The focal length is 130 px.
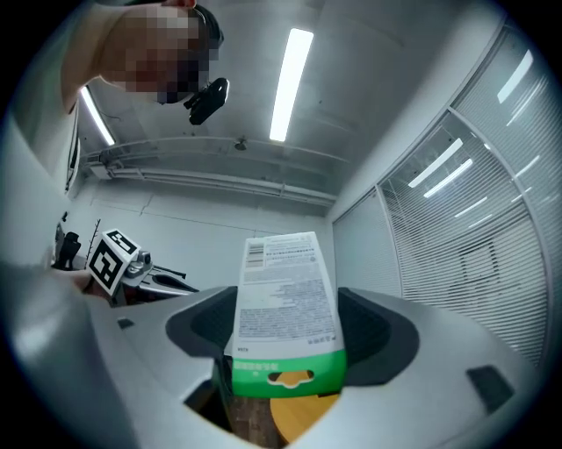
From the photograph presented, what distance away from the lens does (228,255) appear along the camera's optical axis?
2053 millimetres

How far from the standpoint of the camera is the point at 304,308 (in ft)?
0.27

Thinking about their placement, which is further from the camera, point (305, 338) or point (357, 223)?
point (357, 223)

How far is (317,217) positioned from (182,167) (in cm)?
318.3

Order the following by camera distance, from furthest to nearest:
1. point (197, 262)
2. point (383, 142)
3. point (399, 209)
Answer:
point (197, 262) → point (383, 142) → point (399, 209)

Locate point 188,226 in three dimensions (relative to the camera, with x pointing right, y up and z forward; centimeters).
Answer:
(-171.4, -7.0, 209.2)

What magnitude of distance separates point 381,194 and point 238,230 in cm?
218.8

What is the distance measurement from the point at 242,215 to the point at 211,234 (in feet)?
2.17

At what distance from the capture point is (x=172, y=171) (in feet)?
6.08

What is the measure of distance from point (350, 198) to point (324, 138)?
1216 millimetres

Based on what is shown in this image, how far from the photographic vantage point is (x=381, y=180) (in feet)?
4.21

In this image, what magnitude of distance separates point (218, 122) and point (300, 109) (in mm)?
1476

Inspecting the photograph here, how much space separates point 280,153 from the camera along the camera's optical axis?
253.3 cm

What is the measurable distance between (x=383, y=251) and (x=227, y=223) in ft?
7.66

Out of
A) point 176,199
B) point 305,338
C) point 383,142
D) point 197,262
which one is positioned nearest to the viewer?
point 305,338

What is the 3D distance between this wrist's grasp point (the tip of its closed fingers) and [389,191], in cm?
162.0

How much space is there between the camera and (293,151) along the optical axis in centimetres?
248.5

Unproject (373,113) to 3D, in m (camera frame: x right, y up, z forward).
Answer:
(1.274, 1.550, 1.336)

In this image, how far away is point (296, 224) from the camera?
2.52m

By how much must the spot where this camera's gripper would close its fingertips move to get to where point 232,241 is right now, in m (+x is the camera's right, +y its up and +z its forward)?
(-0.866, -0.268, 2.054)

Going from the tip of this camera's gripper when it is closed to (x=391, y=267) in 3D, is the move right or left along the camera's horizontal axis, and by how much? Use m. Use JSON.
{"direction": "right", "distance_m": 1.051}

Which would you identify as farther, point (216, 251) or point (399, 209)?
point (216, 251)

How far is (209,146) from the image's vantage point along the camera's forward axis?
91.90 inches

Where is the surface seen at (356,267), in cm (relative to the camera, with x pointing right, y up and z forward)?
(94.7, -58.4, 153.8)

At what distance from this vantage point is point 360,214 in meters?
1.64

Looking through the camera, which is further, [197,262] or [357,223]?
[197,262]

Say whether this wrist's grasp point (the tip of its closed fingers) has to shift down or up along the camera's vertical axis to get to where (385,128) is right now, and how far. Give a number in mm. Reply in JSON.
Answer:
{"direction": "up", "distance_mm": 1217}
